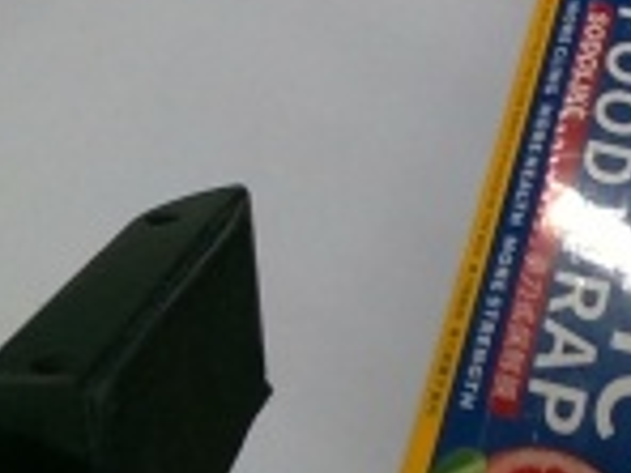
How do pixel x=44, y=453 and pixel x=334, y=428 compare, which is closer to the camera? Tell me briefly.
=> Comparing pixel x=44, y=453 with pixel x=334, y=428, the nearer to the camera is pixel x=44, y=453.
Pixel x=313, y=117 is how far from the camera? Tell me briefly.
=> From the viewpoint of this photo, pixel x=313, y=117 is 0.250 m away.
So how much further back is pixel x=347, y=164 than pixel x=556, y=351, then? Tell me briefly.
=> Along the optical axis, pixel x=347, y=164 is offset behind pixel x=556, y=351 by 0.089 m.
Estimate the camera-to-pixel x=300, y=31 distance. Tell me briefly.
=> From where the picture was taken, pixel x=300, y=31 is about 0.262 m away.
